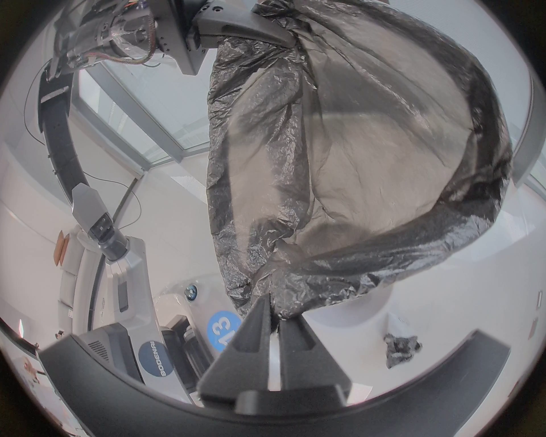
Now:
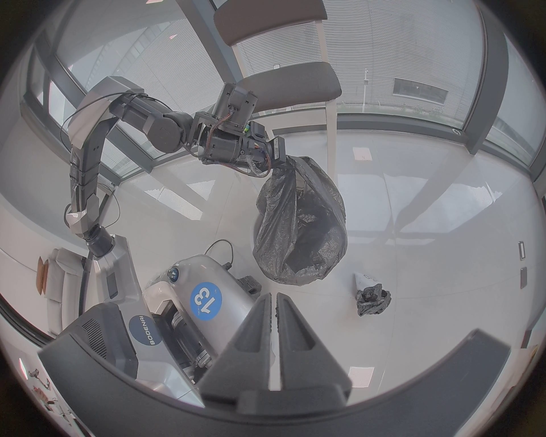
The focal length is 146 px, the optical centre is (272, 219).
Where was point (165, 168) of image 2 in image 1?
[196, 160]
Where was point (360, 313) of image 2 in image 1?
[389, 366]
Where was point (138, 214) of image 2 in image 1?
[163, 204]
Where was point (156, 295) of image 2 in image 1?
[170, 306]
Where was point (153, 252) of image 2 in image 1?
[174, 246]
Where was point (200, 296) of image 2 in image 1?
[219, 326]
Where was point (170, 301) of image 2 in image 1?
[184, 317]
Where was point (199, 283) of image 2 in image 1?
[220, 311]
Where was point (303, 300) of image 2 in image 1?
[328, 333]
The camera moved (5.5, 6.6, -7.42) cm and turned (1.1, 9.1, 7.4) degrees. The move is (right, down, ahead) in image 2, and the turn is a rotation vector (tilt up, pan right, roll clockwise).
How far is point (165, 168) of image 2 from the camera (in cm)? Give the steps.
Match in image 1: (196, 160)
Lens distortion: too large to triangulate
Depth by eye ≈ 127.2 cm
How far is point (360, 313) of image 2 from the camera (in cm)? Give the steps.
Match in image 1: (389, 366)
Lens distortion: too large to triangulate
Depth by eye ≈ 31.0 cm
